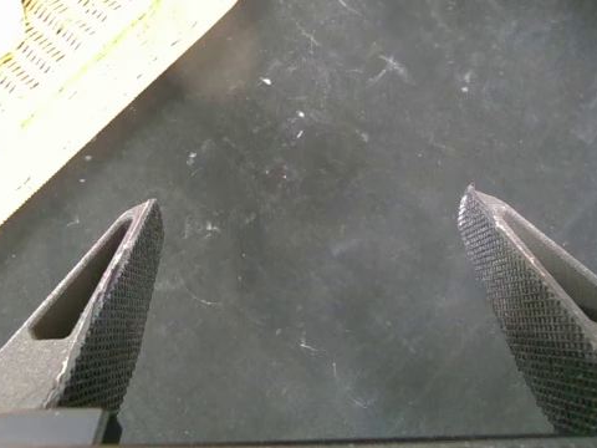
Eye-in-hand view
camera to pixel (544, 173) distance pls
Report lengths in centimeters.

approx. 29.5 centimeters

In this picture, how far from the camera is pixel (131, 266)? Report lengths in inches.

approx. 3.7 inches

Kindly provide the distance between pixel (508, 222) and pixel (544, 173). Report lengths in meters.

approx. 0.230 meters

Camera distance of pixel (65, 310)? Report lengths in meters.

approx. 0.081 meters

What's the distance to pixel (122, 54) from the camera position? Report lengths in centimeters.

approx. 26.1 centimeters

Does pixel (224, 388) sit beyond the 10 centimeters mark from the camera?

yes

